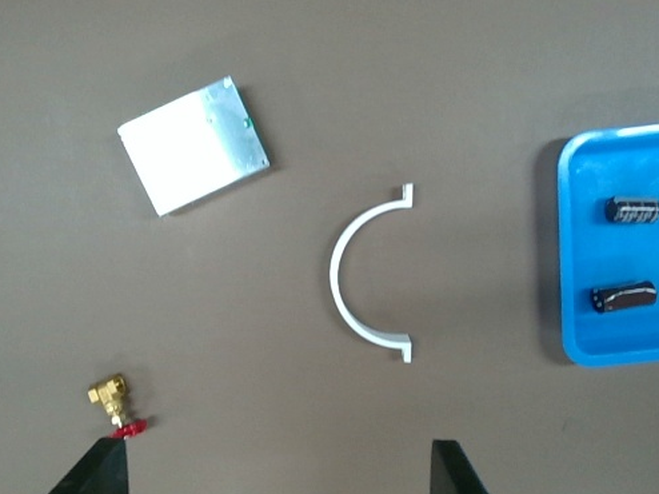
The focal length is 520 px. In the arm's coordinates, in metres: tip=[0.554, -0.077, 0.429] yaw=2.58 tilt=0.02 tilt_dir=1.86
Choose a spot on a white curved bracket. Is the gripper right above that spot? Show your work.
White curved bracket: at (394, 341)
Where the gripper would land: (295, 287)
Offset right in the image ≈ 0.111 m
Offset up in the image ≈ -0.061 m
Image right, in the arm's axes = (cos(yaw), sin(yaw)) = (cos(2.58), sin(2.58)) = (-0.846, 0.533)
Image up, in the arm's axes = (-sin(yaw), cos(yaw)) = (-0.533, -0.846)
Move = offset right × image right + offset up × image up = 0.111 × (-0.846, 0.533) + (-0.061) × (-0.533, -0.846) = (-0.061, 0.111) m
New position = tip + move = (0.554, -0.077) + (-0.061, 0.111) = (0.493, 0.034) m
Distance to move = √((-0.061)² + 0.111²) = 0.127 m
Lined up (within 0.02 m)? 0.127 ≥ 0.02, so no
